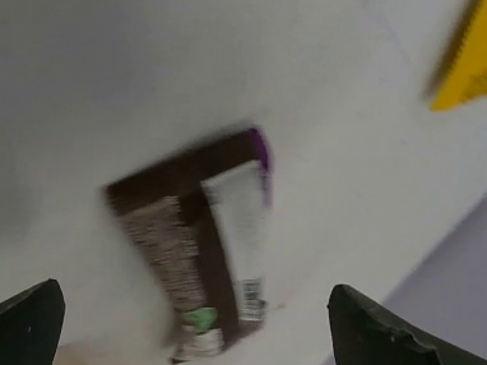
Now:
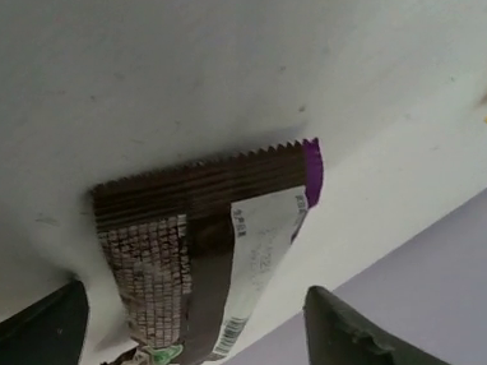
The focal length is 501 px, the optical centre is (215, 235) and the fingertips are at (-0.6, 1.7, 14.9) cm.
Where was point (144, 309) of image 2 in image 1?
[167, 275]
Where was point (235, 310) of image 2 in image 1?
[243, 272]
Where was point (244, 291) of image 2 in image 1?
[242, 252]
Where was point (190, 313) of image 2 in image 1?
[204, 274]
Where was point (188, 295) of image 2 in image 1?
[195, 257]
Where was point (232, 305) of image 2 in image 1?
[238, 267]
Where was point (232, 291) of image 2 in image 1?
[232, 253]
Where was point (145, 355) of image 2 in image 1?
[191, 328]
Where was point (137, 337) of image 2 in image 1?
[174, 306]
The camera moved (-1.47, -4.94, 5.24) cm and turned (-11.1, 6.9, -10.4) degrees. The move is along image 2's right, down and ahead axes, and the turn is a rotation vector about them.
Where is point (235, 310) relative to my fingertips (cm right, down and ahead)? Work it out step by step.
Same point in image 1: (243, 272)
Lens distortion: small
Corrected for the turn = (243, 272) rotated by (11.1, -6.9, 10.4) degrees = (184, 174)
Disparity in y = 174 - 310 = -136 px
Pixels from centre = 174 - 235 = -61 px
Depth = (focal length * move down - pixels from centre * move ahead) / disparity = (501 * (-4.94) - (-61) * 5.24) / (-136) = (-2474.94 - (-319.64)) / (-136) = -2155.3 / (-136) = 15.8 cm
Right of the camera = (x - centre x) * depth / focal length = (235 - 215) * 15.8 / 501 = 0.6 cm
Down from the camera = (y - centre y) * depth / focal length = (310 - 235) * 15.8 / 501 = 2.4 cm
Offset = (right, down, depth) - fingertips = (0.6, 2.4, 15.8) - (-0.6, 1.7, 14.9) = (1.2, 0.7, 0.9) cm
Between the fingers? maybe
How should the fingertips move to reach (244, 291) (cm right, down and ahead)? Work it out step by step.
Same point in image 1: (242, 252)
Lens distortion: small
Corrected for the turn = (242, 252) rotated by (11.1, -6.9, 10.4) degrees = (187, 154)
Disparity in y = 154 - 291 = -137 px
Pixels from centre = 154 - 235 = -81 px
Depth = (focal length * move down - pixels from centre * move ahead) / disparity = (501 * (-4.94) - (-81) * 5.24) / (-137) = (-2474.94 - (-424.44)) / (-137) = -2050.5 / (-137) = 15.0 cm
Right of the camera = (x - centre x) * depth / focal length = (244 - 215) * 15.0 / 501 = 0.9 cm
Down from the camera = (y - centre y) * depth / focal length = (291 - 235) * 15.0 / 501 = 1.7 cm
Offset = (right, down, depth) - fingertips = (0.9, 1.7, 15.0) - (-0.6, 1.7, 14.9) = (1.5, 0.0, 0.1) cm
Between the fingers? yes
